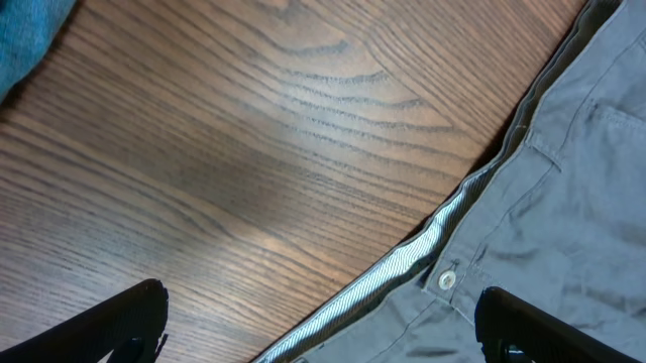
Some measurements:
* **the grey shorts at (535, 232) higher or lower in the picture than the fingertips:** Higher.
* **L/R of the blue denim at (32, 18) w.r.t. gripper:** Left.
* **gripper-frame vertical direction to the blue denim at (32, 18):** Up.
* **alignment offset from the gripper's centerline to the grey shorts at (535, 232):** Right 17.6 cm, down 8.4 cm.
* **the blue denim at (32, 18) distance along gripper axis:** 7.5 cm.
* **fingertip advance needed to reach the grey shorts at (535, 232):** 15.4 cm.
